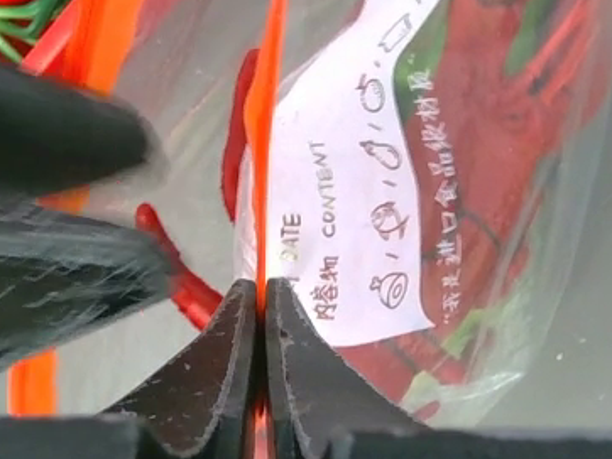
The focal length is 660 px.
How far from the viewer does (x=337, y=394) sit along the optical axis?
0.294ft

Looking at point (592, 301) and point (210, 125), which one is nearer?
point (592, 301)

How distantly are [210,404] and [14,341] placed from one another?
34 millimetres

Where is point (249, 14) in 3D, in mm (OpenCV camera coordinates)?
(-31, -117, 355)

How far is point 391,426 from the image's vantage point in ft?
0.25

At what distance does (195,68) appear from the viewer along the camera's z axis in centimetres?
37.0

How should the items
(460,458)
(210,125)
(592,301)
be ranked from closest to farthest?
(460,458) < (592,301) < (210,125)

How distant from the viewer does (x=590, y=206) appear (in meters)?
0.30

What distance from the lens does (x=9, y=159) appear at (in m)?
0.11

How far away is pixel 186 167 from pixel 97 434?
353mm

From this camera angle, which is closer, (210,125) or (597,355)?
(597,355)

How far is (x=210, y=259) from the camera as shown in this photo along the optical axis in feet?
1.24

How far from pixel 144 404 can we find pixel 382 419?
29 mm

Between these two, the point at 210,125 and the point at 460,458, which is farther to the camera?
the point at 210,125

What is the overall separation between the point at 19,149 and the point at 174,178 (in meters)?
0.28

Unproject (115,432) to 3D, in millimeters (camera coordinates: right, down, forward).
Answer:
(-10, 10, 34)

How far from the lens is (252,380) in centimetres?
9.9

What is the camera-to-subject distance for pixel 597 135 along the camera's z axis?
0.30 meters

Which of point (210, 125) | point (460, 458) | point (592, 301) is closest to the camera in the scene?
point (460, 458)

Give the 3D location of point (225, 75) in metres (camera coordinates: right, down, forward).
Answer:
(-0.045, -0.086, 0.364)

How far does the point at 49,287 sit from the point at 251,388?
0.03 meters

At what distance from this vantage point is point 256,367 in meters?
0.10

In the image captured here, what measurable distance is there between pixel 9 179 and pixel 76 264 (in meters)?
0.03
